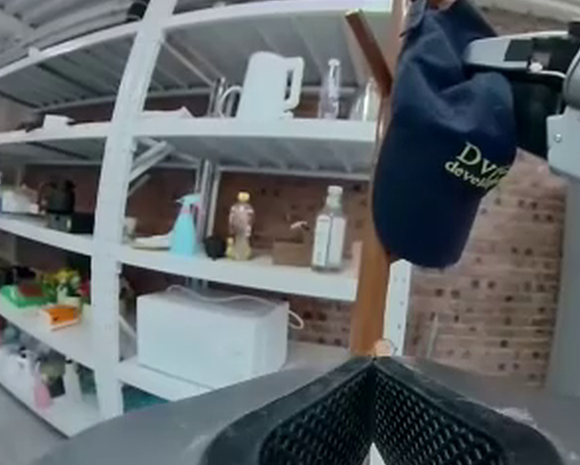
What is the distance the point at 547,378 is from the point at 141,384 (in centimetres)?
168.0

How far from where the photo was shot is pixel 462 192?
0.22m

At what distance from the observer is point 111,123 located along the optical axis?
996mm

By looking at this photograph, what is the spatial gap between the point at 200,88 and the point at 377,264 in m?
1.66

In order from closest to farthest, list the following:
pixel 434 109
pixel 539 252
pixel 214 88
pixel 434 109
pixel 539 252
pixel 214 88

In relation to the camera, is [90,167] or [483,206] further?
[90,167]

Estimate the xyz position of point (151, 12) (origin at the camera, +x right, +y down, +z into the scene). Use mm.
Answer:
(-575, -817, 982)

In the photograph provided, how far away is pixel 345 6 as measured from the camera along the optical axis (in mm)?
753

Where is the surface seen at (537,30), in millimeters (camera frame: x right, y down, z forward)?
(1306, -1134, 1071)

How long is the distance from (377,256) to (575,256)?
1277 mm

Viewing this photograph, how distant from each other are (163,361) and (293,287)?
1.830 ft

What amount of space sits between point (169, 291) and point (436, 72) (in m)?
1.10

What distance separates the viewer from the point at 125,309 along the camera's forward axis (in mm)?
1496

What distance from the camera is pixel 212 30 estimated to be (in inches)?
39.30

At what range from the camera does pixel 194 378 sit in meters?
0.94

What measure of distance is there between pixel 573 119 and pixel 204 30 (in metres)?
1.22

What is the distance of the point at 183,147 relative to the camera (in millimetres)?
1157

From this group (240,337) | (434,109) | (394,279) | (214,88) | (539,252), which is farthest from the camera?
(214,88)

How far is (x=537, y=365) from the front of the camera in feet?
3.60

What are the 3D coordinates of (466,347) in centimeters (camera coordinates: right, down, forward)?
(80.8, 56.9, 121.8)

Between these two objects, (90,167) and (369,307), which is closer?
(369,307)

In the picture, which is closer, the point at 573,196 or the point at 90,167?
the point at 573,196

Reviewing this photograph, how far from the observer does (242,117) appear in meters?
0.90
